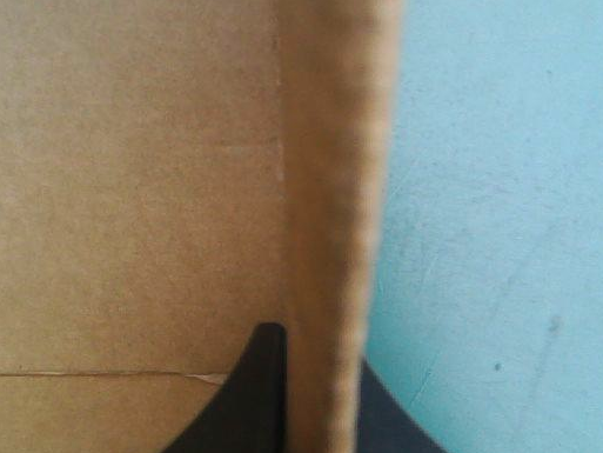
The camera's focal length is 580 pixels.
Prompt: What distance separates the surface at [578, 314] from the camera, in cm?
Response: 32 cm

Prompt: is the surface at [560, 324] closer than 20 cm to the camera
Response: no

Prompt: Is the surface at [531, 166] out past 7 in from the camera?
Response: yes

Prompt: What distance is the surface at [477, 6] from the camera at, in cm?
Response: 35 cm

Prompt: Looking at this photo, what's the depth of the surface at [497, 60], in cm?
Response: 35 cm

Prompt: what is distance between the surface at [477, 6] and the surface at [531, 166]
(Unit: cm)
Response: 10 cm

